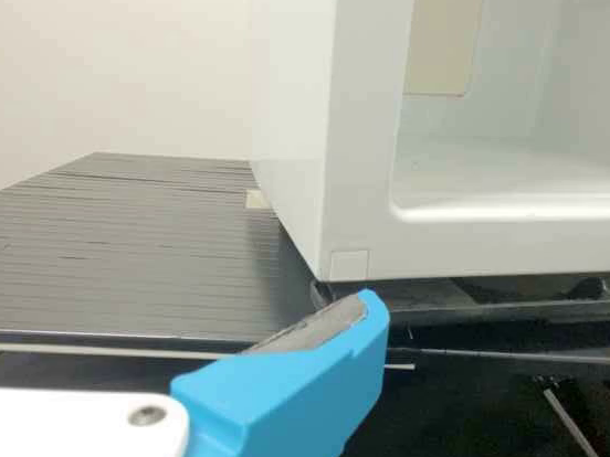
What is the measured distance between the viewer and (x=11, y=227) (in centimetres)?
44.8

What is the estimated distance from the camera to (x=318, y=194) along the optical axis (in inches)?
9.32

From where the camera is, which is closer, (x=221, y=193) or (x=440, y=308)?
(x=440, y=308)

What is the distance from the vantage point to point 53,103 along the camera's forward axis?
0.792 metres

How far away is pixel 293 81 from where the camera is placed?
0.284m

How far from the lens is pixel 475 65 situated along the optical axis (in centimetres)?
49.8

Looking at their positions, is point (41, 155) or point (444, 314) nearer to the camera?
point (444, 314)

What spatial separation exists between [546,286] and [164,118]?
2.175 ft

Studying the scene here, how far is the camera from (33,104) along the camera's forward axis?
0.792 m

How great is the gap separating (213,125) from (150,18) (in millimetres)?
177

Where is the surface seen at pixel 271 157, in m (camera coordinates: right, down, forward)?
(-0.025, -0.052, 0.365)

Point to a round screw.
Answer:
(147, 415)

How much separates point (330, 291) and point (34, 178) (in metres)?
0.529

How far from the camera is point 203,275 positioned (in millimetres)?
361

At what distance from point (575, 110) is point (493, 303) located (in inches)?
11.80

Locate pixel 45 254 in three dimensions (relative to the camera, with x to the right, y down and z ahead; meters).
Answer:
(-0.202, 0.020, 0.389)

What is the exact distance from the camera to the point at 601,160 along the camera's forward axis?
0.442 meters

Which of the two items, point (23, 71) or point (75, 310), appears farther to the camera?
point (23, 71)
